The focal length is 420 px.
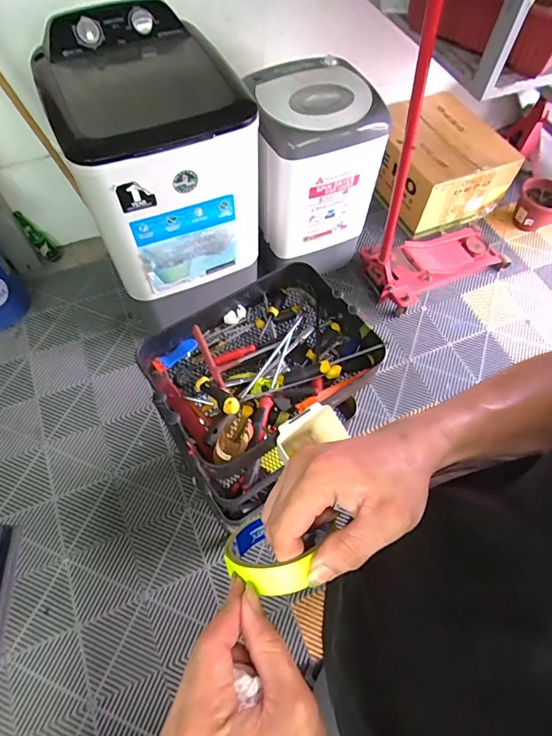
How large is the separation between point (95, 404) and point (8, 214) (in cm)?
84.7

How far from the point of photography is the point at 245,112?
1.060 meters

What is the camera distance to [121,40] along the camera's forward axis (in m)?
1.194

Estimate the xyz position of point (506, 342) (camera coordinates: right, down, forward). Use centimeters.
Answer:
(93.4, -10.2, 172.0)

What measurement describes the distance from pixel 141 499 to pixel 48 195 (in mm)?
1281

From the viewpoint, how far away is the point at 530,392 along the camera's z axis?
35.4cm

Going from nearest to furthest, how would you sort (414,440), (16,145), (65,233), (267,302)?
(414,440)
(267,302)
(16,145)
(65,233)

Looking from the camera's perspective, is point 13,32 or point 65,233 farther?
point 65,233

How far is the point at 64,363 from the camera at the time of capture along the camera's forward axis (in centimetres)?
165.5

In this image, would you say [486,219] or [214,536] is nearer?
[214,536]

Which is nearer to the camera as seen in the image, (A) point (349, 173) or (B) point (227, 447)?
(B) point (227, 447)

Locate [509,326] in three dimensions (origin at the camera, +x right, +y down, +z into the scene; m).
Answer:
(0.969, -0.173, 1.762)

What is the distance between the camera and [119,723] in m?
1.136

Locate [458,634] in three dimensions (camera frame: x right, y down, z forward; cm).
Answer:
(10.6, 15.4, 24.6)

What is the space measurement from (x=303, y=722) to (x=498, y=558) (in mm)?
136

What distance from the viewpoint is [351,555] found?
0.255 metres

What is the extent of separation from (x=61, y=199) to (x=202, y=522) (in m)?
1.418

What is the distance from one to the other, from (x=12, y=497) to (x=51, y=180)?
119.9cm

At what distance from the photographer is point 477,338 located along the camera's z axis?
1760 millimetres

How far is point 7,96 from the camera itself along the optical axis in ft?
4.470

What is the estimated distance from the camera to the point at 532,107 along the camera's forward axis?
207.4 cm

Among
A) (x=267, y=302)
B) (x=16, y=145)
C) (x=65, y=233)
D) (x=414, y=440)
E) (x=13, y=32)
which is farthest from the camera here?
(x=65, y=233)

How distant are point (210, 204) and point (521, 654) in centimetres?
121.7
